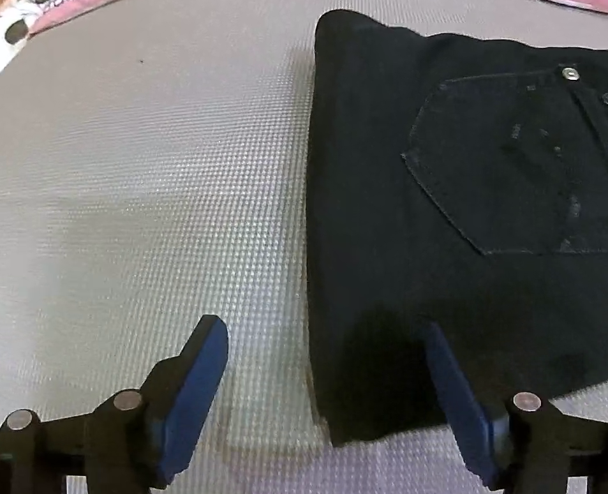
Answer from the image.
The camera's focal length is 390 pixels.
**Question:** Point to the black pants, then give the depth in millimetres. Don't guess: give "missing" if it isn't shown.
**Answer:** x=502, y=203, 166 millimetres

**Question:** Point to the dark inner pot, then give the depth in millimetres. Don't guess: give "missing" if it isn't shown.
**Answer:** missing

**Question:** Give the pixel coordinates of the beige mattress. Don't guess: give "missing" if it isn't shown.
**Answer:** x=118, y=184

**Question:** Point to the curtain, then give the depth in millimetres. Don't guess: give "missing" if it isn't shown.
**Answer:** missing

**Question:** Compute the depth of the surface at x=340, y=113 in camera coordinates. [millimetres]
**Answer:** 190 millimetres

